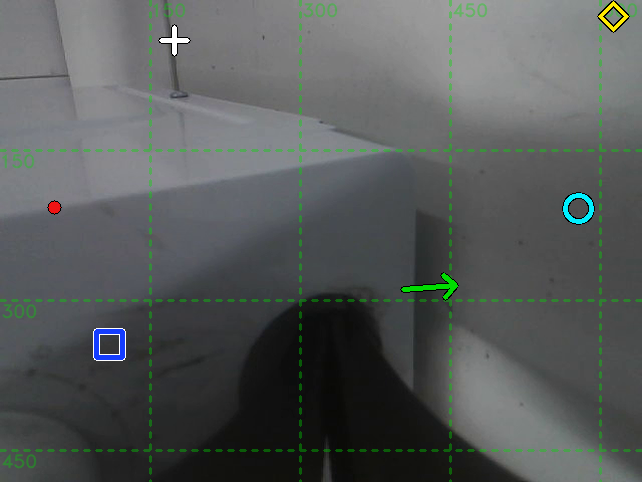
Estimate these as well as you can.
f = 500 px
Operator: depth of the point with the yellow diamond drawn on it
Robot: 8.4 cm.
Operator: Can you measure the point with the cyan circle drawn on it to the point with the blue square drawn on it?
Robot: 8.8 cm.
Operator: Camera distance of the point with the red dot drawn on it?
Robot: 7.3 cm.
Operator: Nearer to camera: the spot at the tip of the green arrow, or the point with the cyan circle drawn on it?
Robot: The point with the cyan circle drawn on it.
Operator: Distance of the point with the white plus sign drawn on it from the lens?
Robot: 30.6 cm.
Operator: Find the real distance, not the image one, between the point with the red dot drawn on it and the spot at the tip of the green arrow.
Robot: 9.6 cm.
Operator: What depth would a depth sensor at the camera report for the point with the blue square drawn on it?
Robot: 8.1 cm.
